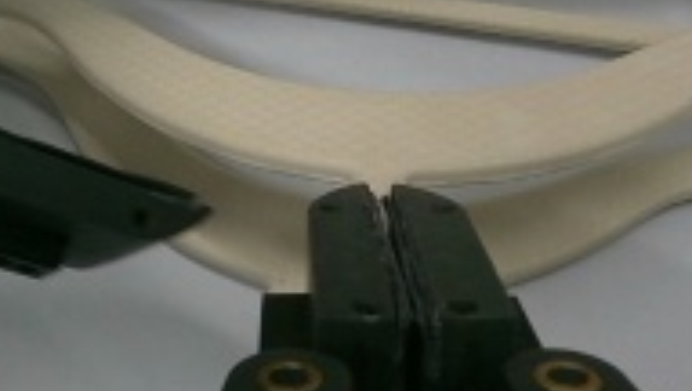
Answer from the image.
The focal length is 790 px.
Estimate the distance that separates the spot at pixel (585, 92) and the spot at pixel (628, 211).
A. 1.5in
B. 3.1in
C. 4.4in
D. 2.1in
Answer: A.
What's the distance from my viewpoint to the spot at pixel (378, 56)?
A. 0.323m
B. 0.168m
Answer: B.
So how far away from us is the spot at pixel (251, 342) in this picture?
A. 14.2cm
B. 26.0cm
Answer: A.
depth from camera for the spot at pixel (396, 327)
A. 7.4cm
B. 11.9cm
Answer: A.
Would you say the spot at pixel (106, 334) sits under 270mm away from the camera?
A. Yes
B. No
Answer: A.
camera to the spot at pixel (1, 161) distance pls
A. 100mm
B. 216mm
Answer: A.
